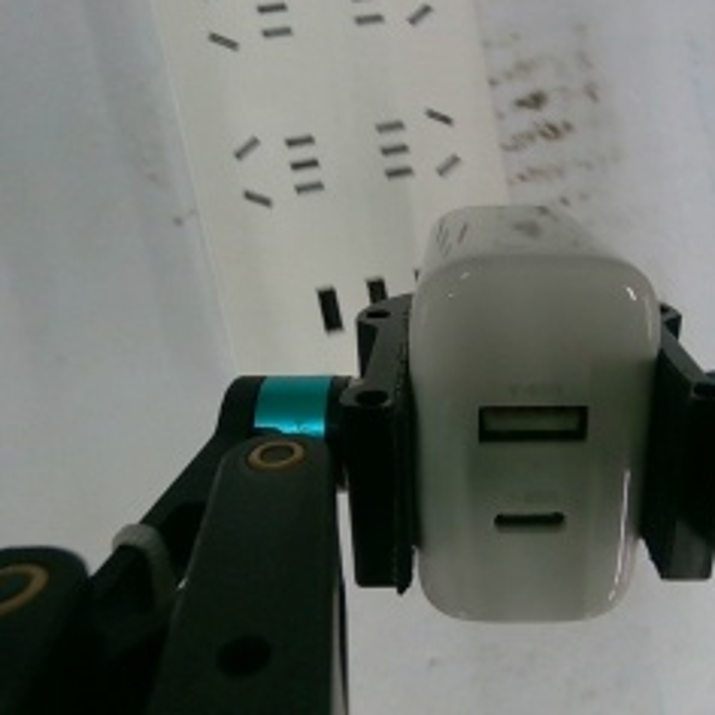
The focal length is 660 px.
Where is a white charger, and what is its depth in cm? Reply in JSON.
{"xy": [534, 328], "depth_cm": 8.5}
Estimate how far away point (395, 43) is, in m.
0.18
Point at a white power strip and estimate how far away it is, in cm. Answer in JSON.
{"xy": [328, 80], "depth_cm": 17.9}
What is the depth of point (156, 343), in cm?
20.5
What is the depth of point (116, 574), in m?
0.06
